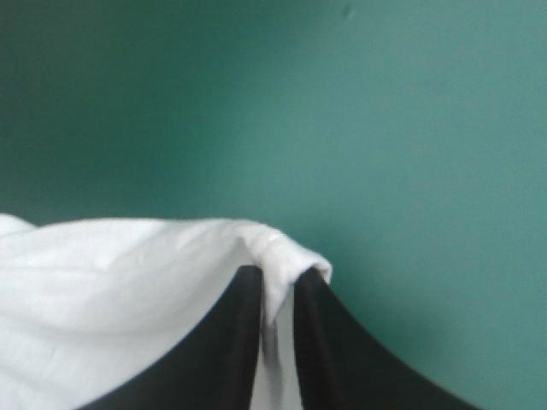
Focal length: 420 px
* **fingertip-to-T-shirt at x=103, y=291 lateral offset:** Left: 68 millimeters.
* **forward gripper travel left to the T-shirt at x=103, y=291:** 39 millimeters.
